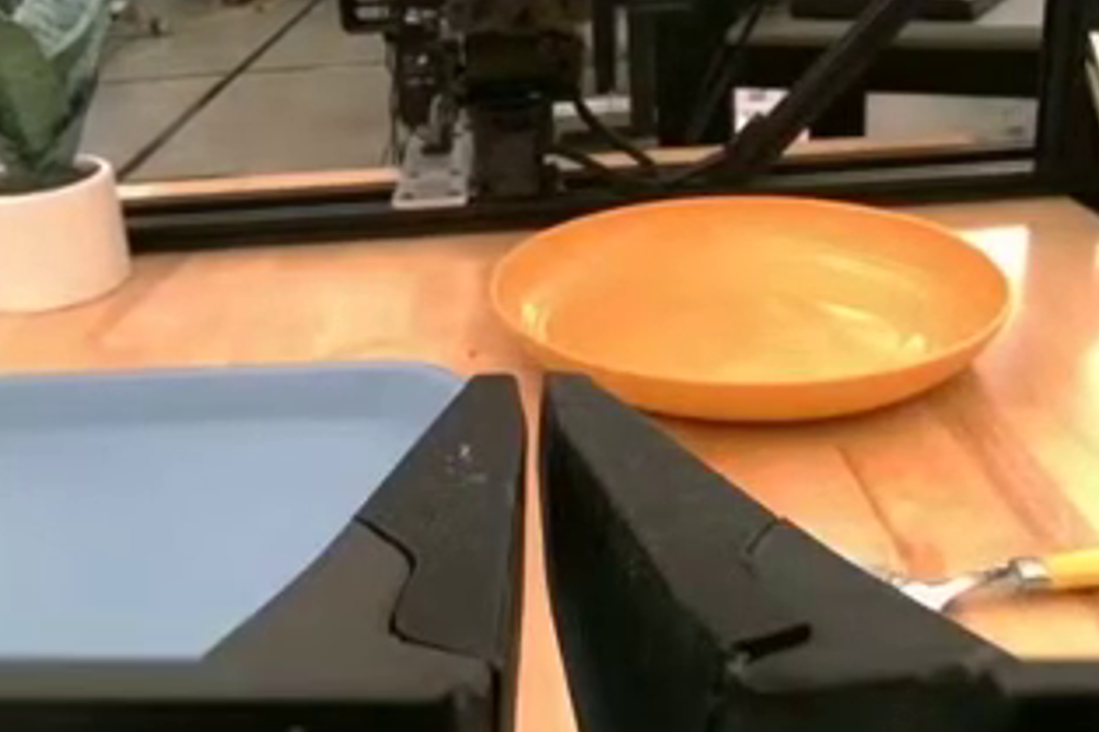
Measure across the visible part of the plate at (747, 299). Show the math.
Actual span ≈ 24.1 cm
Opposite edges: (495, 309), (1009, 309)
Apparent span = 1009 − 495 = 514 px
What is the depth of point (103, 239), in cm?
70.4
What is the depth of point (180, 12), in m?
6.098
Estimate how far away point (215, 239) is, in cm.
77.6
